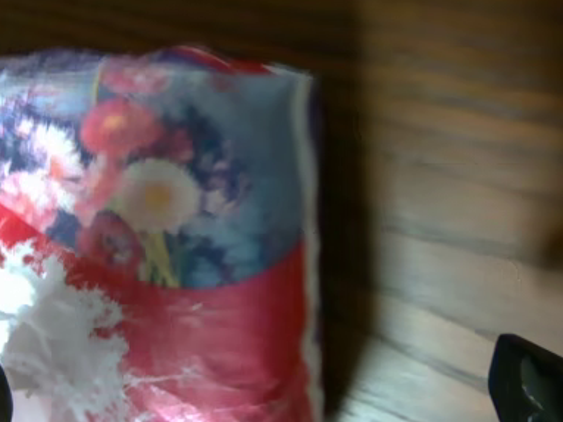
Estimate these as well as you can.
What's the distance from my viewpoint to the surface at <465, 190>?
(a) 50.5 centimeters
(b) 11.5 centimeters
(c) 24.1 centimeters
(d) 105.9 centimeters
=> b
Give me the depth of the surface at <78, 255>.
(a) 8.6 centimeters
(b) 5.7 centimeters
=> a
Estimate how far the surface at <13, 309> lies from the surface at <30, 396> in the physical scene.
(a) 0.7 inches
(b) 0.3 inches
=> a
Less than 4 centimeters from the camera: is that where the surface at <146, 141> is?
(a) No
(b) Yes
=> a
